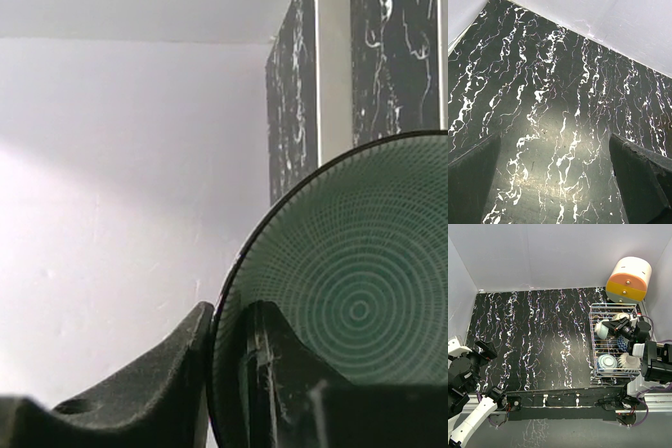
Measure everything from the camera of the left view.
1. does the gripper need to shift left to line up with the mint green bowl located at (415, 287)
No.
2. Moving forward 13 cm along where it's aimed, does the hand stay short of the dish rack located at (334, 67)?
No.
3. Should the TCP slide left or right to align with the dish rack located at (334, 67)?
Right.
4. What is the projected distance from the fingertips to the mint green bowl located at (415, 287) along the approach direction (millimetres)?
15 mm.
